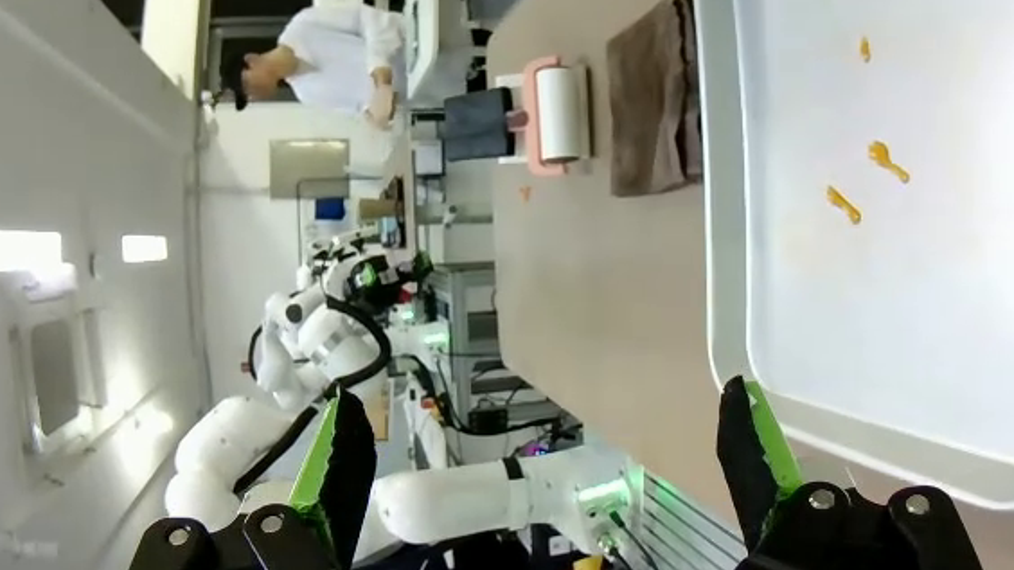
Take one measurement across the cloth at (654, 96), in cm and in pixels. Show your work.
Physical size ≈ 16.7 cm
Edges: (652, 10), (657, 194)
Apparent size = sqrt((657 - 652)^2 + (194 - 10)^2) = 184 px
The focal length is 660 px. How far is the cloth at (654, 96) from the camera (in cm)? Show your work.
Distance from the camera = focal length * physical size / apparent size = 660 * 16.7 / 184 = 59.9 cm
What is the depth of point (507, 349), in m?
1.131
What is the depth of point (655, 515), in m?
0.872
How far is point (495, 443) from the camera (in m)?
2.478
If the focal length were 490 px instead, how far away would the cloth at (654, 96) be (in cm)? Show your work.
Distance from the camera = focal length * physical size / apparent size = 490 * 16.7 / 184 = 44.5 cm
